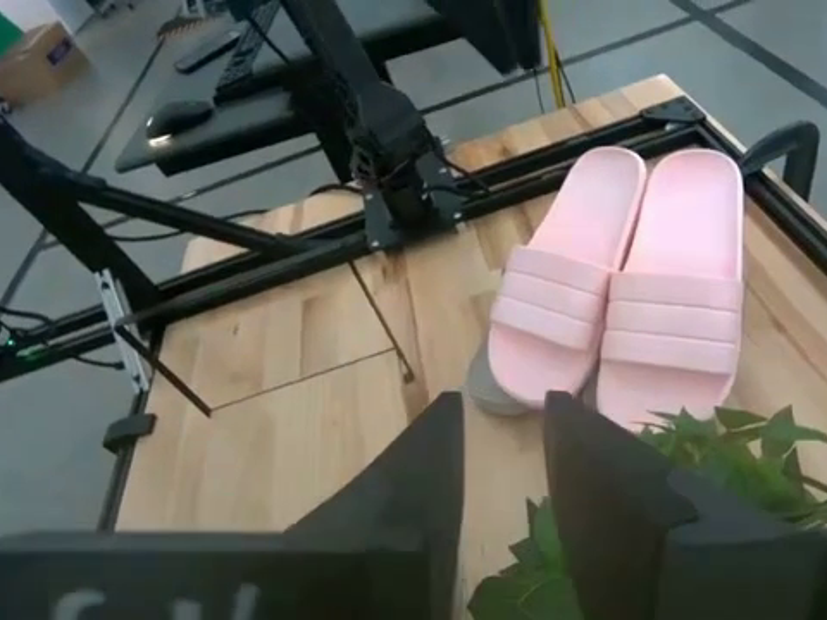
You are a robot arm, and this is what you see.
[request] Would a person carrying the plant over to the pale pink slide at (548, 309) have to move it toward the right or the left side of the photo?
A) right
B) left
[reply] B
[request] To put the pale pink slide at the plant, which way in the frame must it move? Select up or down.
A) down
B) up
[reply] A
[request] Compared with the plant, is the pale pink slide farther from the camera or closer to it?
A) closer
B) farther
[reply] B
[request] From what you can see, is the pale pink slide too wide to fit between fingers opened to 7 in?
A) Yes
B) No
[reply] B
